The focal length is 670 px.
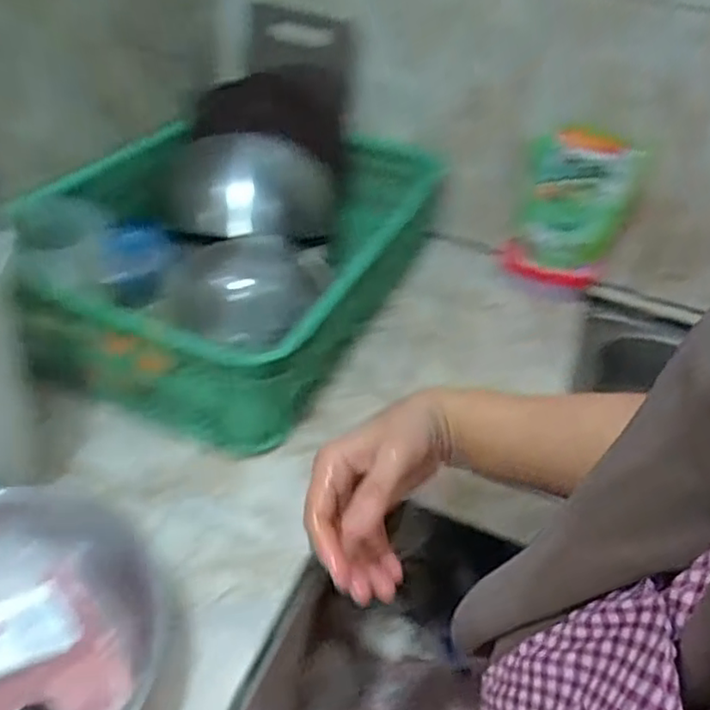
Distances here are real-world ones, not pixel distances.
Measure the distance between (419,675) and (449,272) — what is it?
2.812 feet

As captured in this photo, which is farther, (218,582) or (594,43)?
(594,43)

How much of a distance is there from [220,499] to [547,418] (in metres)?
0.346

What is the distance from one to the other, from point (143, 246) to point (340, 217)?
0.442 m

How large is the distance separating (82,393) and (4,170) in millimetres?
646

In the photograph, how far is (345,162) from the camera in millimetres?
1053

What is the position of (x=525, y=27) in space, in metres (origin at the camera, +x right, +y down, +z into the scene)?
(0.231, -0.444, 0.909)

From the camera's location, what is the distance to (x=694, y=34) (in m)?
0.720

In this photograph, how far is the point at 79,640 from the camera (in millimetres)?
507

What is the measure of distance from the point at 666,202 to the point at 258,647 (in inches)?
31.32

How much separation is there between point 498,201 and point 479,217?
0.042m

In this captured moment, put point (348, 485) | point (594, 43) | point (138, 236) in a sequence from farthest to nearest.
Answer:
1. point (594, 43)
2. point (138, 236)
3. point (348, 485)

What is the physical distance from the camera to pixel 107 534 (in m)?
0.591

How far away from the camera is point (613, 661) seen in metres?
0.222

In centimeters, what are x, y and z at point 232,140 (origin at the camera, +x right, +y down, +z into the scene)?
(-17.9, -31.3, 98.0)

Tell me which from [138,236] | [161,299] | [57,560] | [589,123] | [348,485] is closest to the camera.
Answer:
[348,485]

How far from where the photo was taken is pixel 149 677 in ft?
1.677

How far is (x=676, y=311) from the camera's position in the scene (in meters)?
0.985

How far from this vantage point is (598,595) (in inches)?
9.73

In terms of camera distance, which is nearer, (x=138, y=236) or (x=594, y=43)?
(x=138, y=236)

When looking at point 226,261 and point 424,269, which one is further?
point 424,269

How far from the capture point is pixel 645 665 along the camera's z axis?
20.6cm

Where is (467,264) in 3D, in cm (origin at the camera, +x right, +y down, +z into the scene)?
(17.1, -13.8, 102.1)
